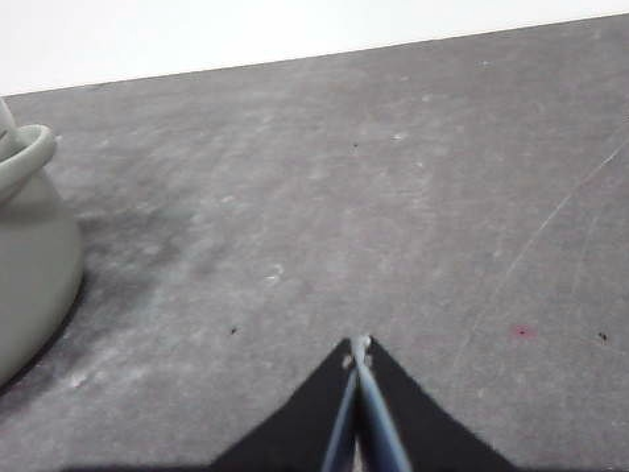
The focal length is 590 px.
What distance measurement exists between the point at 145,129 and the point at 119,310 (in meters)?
0.338

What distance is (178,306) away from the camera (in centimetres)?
37.8

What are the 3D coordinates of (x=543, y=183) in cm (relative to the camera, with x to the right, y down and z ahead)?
(15.9, -3.6, 40.3)

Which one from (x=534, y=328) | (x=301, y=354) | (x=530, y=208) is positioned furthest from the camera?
(x=530, y=208)

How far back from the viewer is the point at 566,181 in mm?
398

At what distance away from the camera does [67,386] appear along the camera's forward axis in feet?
1.107

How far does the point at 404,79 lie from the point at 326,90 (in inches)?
3.45

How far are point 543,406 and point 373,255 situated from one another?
0.499 feet

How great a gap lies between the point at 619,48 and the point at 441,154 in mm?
265

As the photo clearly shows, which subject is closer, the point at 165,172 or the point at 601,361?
the point at 601,361

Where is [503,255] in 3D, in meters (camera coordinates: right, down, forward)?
(0.112, 0.011, 0.347)

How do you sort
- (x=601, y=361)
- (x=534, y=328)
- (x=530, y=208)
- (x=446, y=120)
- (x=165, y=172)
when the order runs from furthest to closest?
(x=165, y=172) → (x=446, y=120) → (x=530, y=208) → (x=534, y=328) → (x=601, y=361)

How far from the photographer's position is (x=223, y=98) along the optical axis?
0.720 metres

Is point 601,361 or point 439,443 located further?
point 601,361

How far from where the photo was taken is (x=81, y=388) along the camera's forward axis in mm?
334

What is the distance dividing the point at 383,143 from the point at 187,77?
0.411 metres

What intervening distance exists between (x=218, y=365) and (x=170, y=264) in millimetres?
121

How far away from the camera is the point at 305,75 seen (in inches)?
28.60

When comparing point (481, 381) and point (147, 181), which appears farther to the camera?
point (147, 181)

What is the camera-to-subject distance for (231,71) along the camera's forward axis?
81.2 cm

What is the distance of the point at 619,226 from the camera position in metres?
0.344

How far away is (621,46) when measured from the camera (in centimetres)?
58.4

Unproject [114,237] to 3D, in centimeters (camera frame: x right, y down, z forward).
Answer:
(-15.5, 0.2, 47.5)
